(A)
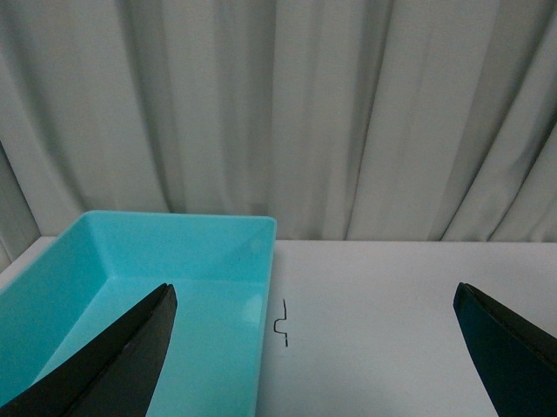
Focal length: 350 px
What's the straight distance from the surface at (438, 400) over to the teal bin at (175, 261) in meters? 0.338 m
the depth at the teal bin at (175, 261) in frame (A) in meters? 0.458 m
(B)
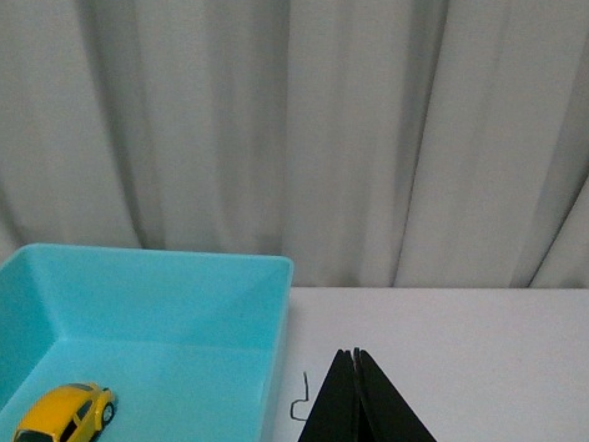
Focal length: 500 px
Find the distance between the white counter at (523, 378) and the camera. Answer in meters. 0.438 m
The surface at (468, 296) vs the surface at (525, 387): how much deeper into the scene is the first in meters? 0.117 m
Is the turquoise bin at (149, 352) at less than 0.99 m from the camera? yes
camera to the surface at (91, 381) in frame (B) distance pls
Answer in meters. 0.430 m
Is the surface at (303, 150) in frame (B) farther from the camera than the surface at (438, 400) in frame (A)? yes
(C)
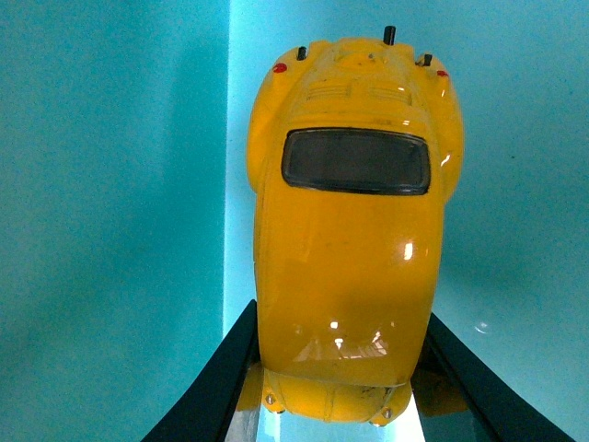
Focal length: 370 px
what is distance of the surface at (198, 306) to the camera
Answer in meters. 0.147 m
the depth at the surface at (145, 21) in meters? 0.118 m
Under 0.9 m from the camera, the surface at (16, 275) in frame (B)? yes
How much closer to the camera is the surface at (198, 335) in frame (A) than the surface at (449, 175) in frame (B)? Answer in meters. 0.082 m
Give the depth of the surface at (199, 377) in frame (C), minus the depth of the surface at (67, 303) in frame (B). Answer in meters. -0.391 m
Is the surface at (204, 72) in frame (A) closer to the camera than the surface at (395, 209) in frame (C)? no
